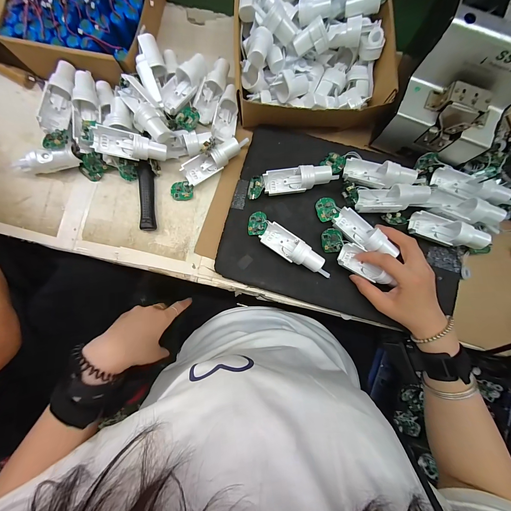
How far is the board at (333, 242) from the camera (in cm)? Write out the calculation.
Edges: (332, 227), (332, 253)
True span ≈ 3.6 cm
Span in pixels = 253 - 227 = 26 px
Focal length ≈ 240 px
Distance from the camera = focal length · true span / span in pixels = 240 · 3.6 / 26 = 33.2 cm
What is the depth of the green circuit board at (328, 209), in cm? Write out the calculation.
Edges: (315, 208), (340, 208)
True span ≈ 3.6 cm
Span in pixels = 340 - 315 = 25 px
Distance from the camera = focal length · true span / span in pixels = 240 · 3.6 / 25 = 34.6 cm
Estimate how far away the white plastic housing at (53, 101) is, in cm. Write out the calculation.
Edges: (67, 61), (49, 133)
True span ≈ 10.5 cm
Span in pixels = √((67 - 49)² + (133 - 61)²) = 74 px
Distance from the camera = focal length · true span / span in pixels = 240 · 10.5 / 74 = 34.1 cm
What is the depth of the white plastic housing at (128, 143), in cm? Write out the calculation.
Edges: (92, 137), (167, 155)
True span ≈ 10.7 cm
Span in pixels = √((167 - 92)² + (155 - 137)²) = 77 px
Distance from the camera = focal length · true span / span in pixels = 240 · 10.7 / 77 = 33.4 cm
